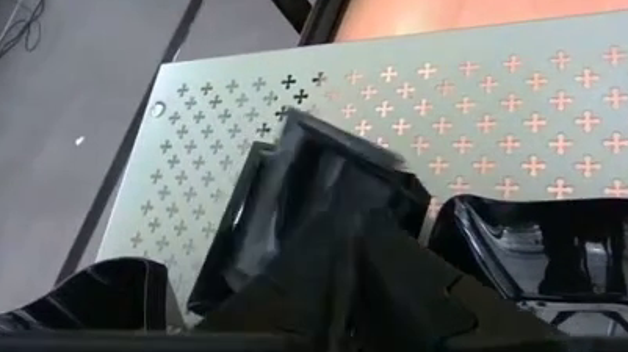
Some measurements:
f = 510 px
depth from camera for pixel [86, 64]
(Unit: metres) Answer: roughly 2.17 metres
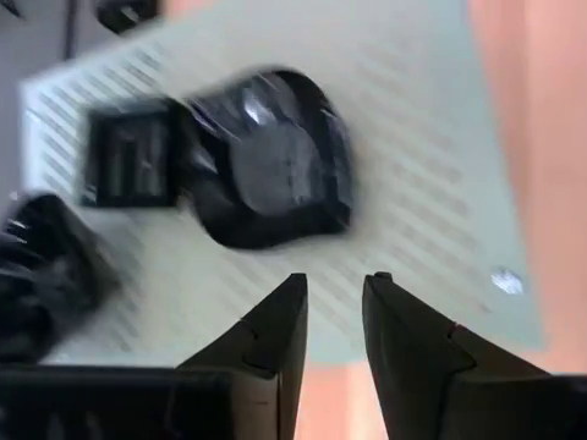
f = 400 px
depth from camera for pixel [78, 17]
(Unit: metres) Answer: roughly 1.83 metres
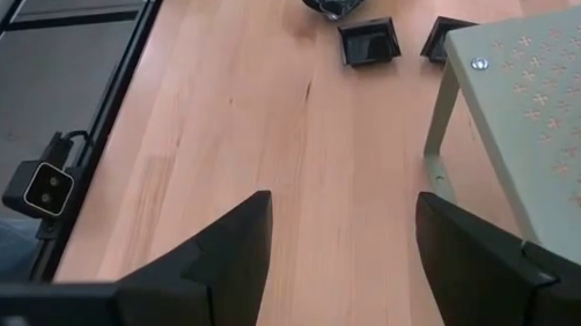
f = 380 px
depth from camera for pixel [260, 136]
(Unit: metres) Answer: roughly 0.39 metres
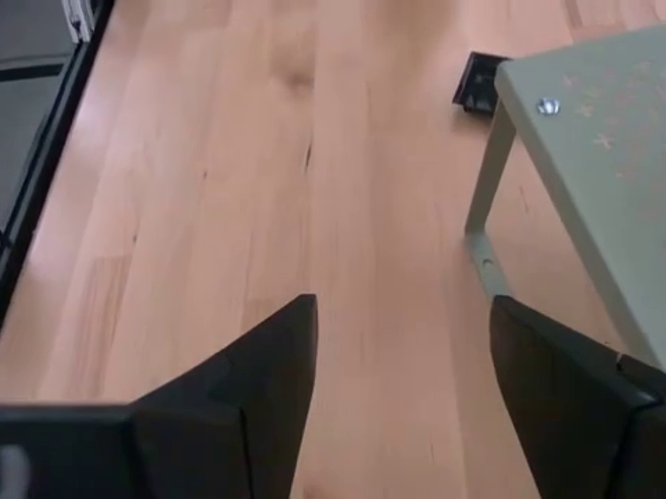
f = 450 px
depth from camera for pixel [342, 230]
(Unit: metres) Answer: roughly 0.34 metres
